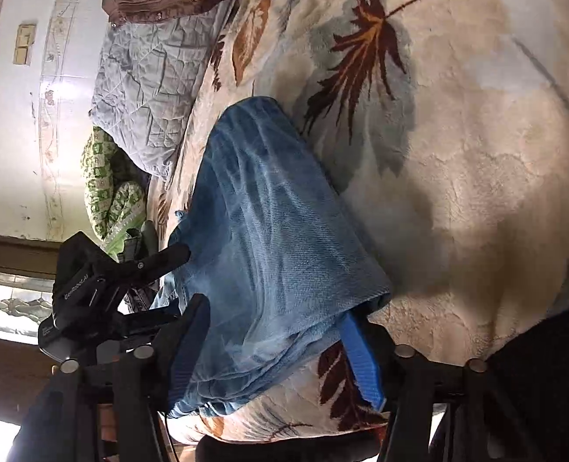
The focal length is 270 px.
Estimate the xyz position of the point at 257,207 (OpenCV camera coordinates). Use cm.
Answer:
(-1.5, -1.3, 15.5)

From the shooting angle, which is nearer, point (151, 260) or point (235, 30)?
point (151, 260)

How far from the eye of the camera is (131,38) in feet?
1.338

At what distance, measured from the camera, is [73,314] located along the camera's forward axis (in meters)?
0.155

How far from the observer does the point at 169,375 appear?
0.069m

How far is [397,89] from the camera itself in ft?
0.371

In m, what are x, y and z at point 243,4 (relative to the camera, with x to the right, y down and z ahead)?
(-0.067, -0.402, 0.348)

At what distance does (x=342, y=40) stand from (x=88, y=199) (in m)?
0.883

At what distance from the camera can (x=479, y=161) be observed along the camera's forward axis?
82 millimetres

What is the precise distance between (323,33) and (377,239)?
0.531ft

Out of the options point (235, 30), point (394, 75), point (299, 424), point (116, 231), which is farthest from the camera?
point (116, 231)

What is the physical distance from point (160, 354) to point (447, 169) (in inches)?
4.99

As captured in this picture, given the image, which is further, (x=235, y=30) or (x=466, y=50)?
(x=235, y=30)

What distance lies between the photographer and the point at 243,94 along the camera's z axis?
292 mm

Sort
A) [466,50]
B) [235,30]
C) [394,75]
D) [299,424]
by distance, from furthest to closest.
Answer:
[235,30], [299,424], [394,75], [466,50]

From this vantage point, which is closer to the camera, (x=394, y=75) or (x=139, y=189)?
(x=394, y=75)

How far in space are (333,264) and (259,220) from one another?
55 mm

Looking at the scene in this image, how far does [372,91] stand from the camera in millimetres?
127

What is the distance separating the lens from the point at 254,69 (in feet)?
0.922

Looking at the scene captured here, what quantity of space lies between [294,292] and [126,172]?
34.82 inches

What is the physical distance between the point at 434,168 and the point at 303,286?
3.04 inches

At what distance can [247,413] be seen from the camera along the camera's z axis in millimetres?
223

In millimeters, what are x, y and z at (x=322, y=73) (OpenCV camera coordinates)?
(27, -109, 164)
